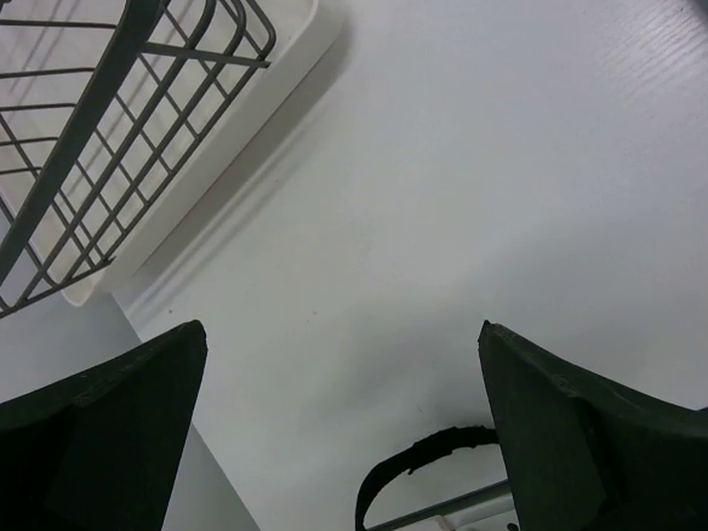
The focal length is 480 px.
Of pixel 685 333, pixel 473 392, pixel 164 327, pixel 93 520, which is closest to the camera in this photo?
pixel 93 520

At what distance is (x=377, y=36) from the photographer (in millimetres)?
241

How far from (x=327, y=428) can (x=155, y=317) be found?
16.6 cm

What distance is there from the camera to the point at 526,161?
22.2cm

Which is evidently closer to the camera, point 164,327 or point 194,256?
point 194,256

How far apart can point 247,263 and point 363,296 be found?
3.40 inches

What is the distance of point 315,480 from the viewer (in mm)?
339

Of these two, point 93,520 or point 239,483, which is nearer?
point 93,520

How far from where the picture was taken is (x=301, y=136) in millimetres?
275

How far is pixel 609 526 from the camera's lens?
2.82 inches

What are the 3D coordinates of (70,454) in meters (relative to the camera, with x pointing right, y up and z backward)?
(-0.049, -0.032, -0.081)

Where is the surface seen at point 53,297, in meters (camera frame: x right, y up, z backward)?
(-0.286, -0.031, -0.454)

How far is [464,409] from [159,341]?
0.194 metres

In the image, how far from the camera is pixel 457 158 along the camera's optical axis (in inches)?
9.31

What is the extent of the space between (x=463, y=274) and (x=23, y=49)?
37.5 cm

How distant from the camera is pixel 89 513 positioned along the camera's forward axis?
86mm

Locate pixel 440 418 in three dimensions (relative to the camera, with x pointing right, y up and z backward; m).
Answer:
(0.051, -0.091, -0.278)

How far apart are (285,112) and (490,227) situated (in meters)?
0.134

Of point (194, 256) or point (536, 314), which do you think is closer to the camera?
point (536, 314)

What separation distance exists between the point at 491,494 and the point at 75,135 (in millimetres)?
281

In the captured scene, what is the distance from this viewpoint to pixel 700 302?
202 millimetres

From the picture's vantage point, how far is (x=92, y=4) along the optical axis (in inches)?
12.39

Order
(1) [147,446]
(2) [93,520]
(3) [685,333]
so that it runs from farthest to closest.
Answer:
(3) [685,333] > (1) [147,446] > (2) [93,520]
